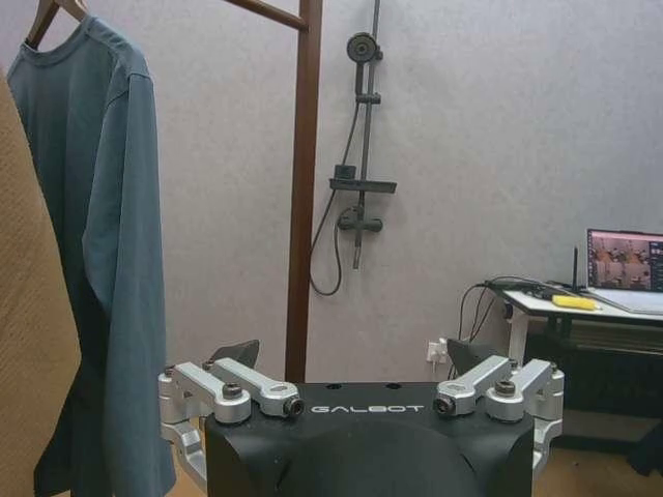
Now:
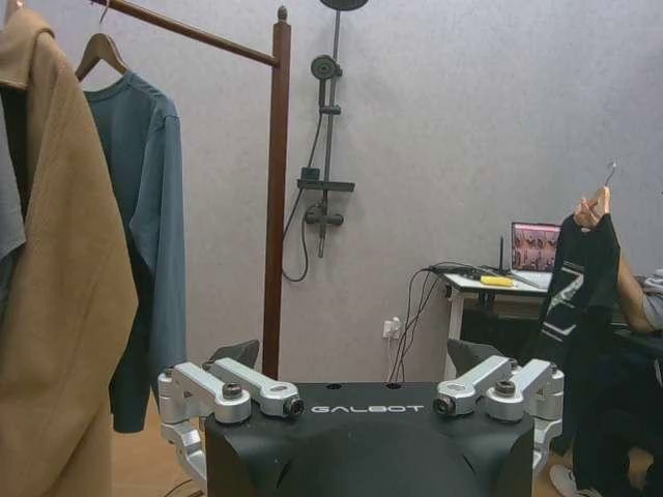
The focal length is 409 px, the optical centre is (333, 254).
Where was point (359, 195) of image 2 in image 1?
[402, 196]
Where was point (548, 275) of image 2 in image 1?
[637, 295]
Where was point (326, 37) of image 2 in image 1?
[365, 14]
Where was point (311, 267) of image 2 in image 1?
[344, 279]
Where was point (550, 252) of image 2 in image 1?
[637, 266]
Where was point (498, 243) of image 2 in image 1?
[571, 255]
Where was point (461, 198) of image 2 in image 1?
[522, 200]
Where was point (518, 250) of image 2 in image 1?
[595, 262]
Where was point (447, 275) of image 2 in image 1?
[507, 293]
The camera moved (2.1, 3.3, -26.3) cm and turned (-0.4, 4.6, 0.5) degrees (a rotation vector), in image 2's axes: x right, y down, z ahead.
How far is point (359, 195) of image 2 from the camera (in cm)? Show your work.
In image 1: (402, 196)
Lens distortion: small
Without the rotation = (402, 196) rotated by (0.4, -4.6, -0.5) degrees = (368, 193)
Shift in x = 368 - 359 = 9 px, too small to triangulate
Depth by eye ≈ 206.0 cm
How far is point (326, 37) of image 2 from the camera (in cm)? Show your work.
In image 1: (365, 14)
Lens distortion: small
Without the rotation = (365, 14) rotated by (0.4, -4.6, -0.5) degrees = (330, 11)
Shift in y = 11 - 37 = -26 px
Pixels from centre = 11 - 254 = -243 px
Depth = (focal length × move down - pixels from centre × move ahead) / shift = (409 × 3.3 - (-243) × (-26.3)) / (-26) = (1349.7 - 6390.9) / (-26) = -5041.2 / (-26) = 193.9 cm
